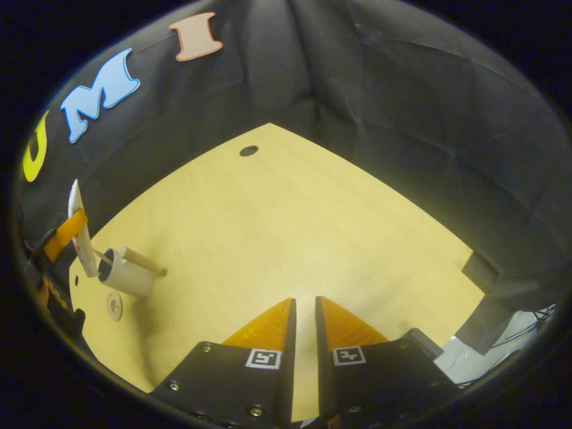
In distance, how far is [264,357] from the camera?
6.3 cm

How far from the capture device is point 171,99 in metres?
0.436

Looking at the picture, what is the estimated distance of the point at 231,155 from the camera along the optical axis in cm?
51.3

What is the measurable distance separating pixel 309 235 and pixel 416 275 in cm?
17.3

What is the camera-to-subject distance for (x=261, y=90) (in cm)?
57.2

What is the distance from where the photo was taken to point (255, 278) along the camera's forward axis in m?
0.258

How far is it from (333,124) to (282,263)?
0.580 metres

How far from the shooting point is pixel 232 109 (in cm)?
58.5

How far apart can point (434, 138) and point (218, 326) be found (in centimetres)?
60.8

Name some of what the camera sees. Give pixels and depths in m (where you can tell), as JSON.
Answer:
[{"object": "white cup", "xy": [124, 277]}, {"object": "toothpaste", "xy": [84, 256]}, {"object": "wooden handle", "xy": [144, 261], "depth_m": 0.245}, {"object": "round coaster", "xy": [114, 305]}, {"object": "table", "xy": [305, 226], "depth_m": 0.299}]

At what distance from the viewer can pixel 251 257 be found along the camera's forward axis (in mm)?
283

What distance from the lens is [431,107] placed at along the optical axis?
10.81 inches

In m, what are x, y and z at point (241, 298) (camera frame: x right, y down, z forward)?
(-0.066, 0.134, 0.241)

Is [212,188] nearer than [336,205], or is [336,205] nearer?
[336,205]

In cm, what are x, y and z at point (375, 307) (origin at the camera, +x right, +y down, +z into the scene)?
(11.0, 13.2, 19.3)

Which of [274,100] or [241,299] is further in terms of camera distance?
[274,100]

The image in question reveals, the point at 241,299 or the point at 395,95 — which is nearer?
the point at 241,299

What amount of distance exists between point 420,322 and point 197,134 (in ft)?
2.619
